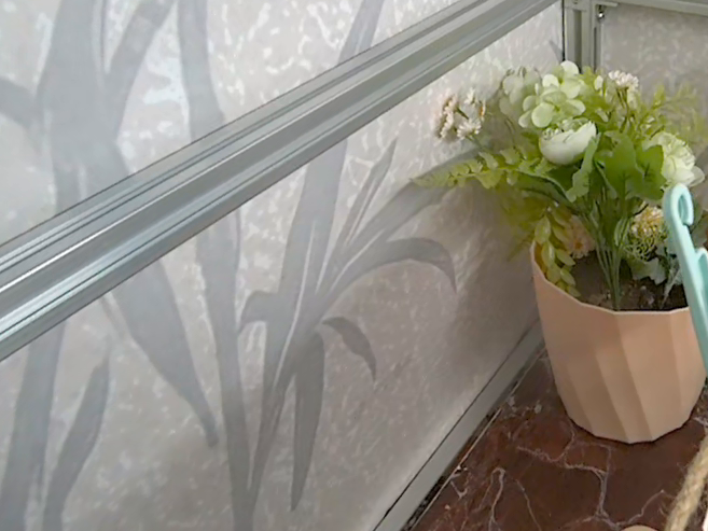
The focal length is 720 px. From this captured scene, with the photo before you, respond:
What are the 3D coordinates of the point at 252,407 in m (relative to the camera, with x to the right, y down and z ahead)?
(-0.063, 0.095, 0.568)

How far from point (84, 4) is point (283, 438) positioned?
321 mm

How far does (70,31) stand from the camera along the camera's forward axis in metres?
0.406

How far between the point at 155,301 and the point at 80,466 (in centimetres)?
9.4

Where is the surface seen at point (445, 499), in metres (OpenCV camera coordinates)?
(0.091, 0.209, 0.702)

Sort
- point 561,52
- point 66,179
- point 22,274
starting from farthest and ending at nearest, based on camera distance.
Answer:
1. point 561,52
2. point 66,179
3. point 22,274

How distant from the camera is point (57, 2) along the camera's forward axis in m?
0.396

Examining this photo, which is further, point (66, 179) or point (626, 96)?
point (626, 96)

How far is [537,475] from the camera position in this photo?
69.7 centimetres

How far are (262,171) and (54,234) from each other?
0.110m

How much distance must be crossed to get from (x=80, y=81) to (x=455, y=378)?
0.479 m

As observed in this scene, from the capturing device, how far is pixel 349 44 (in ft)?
1.773

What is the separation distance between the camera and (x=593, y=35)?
0.746m

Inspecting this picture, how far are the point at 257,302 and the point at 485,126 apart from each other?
25.2cm

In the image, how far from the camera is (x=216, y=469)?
55.7cm

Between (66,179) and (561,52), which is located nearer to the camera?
(66,179)

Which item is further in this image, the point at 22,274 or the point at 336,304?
the point at 336,304

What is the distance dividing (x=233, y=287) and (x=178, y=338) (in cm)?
4.6

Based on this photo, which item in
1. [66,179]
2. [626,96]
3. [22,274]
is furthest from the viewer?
[626,96]

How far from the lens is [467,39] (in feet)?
1.947

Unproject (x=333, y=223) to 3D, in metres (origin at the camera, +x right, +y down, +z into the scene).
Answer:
(-0.009, -0.030, 0.578)

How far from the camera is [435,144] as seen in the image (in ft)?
2.126

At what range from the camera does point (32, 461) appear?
0.454 m
